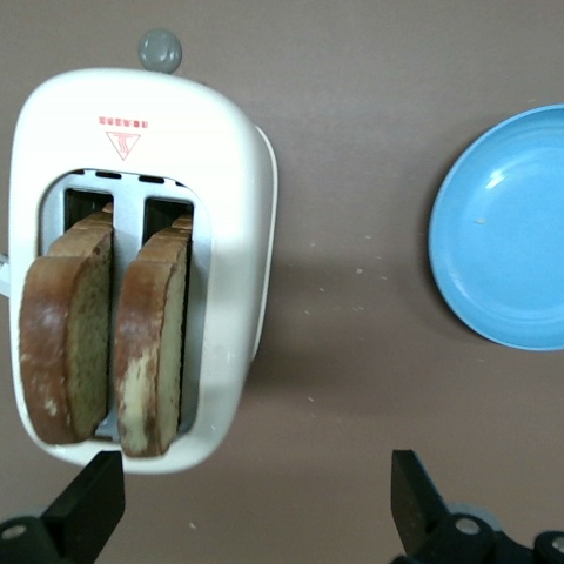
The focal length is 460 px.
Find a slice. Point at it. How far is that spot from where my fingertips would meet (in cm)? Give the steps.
Where the fingertips would meet: pixel (258, 459), depth ~ 16.4 cm
Slice: pixel (65, 311), depth ~ 18.8 cm
Forward = object depth - fingertip depth = 18.8 - 16.4 = 2.4 cm
Right of the fingertips ~ -8.2 cm
Down from the fingertips ~ -5.2 cm
Total distance = sqrt(forward**2 + right**2 + down**2) = sqrt(2.4**2 + (-8.2)**2 + (-5.2)**2) = 10.0 cm
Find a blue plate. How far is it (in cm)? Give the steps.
Location: (545, 220)
Edge pixels: (544, 107), (544, 349)
Apparent size = 349 - 107 = 242 px
Physical size ~ 19.9 cm
Distance from the camera = focal length * physical size / apparent size = 460 * 19.9 / 242 = 37.8 cm
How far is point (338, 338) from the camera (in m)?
0.413
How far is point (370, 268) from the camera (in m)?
0.398
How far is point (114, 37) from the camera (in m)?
0.359
